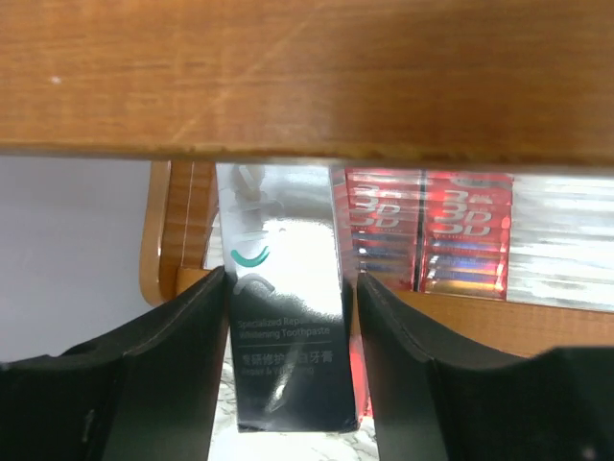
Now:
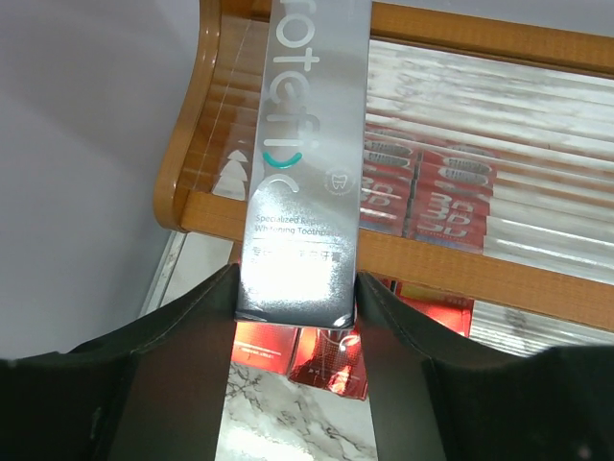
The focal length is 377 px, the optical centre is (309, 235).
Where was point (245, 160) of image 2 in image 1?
hidden
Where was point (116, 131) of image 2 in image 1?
[112, 188]
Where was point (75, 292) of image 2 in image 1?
hidden
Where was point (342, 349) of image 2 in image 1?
hidden
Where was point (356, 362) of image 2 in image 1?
hidden
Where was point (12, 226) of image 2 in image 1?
[36, 313]
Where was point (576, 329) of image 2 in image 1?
out of view
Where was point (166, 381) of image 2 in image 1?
on the gripper
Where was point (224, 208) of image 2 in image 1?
hidden
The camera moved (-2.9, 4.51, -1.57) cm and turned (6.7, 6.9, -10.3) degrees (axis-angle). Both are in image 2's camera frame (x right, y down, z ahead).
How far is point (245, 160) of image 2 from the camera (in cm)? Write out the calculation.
Same point in image 1: hidden, so can't triangulate
Depth by eye ≈ 21.0 cm
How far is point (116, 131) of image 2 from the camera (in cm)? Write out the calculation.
Same point in image 1: (112, 188)
Lens distortion: small
With the camera's turn undone = (112, 188) rotated by (-6.7, -6.9, 10.3) degrees = (62, 190)
Disparity in y = 190 − 131 = 59 px
Pixels from centre = 190 − 235 = -45 px
Depth = (focal length × move down − pixels from centre × move ahead) / disparity = (377 × 4.51 − (-45) × (-1.57)) / 59 = (1700.27 − 70.65) / 59 = 1629.62 / 59 = 27.6 cm
